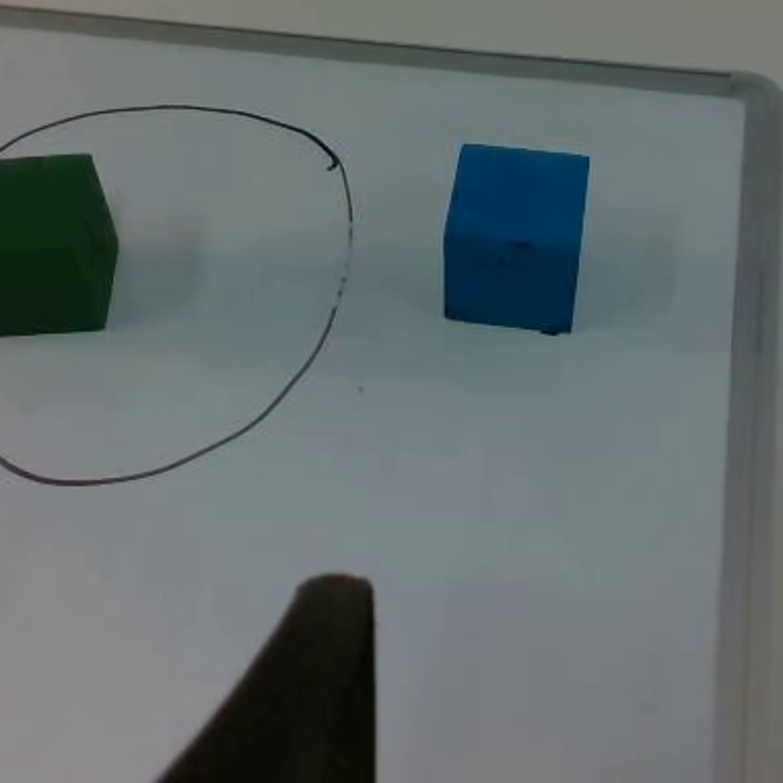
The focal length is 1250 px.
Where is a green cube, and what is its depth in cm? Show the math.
Pixel: (29, 242)
Opposite edges: (22, 157), (33, 334)
Size in pixels = √((33 - 22)² + (334 - 157)²) = 177 px
True size ≈ 6.7 cm
Distance = focal length · true size / size in pixels = 1250 · 6.7 / 177 = 47.3 cm
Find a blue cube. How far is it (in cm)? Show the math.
Pixel: (514, 233)
Opposite edges: (503, 325), (523, 149)
Size in pixels = √((523 - 503)² + (325 - 149)²) = 177 px
True size ≈ 6.6 cm
Distance = focal length · true size / size in pixels = 1250 · 6.6 / 177 = 46.6 cm
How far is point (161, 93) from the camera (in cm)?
58.1
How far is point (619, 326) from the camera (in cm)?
47.6
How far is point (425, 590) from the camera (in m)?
0.406
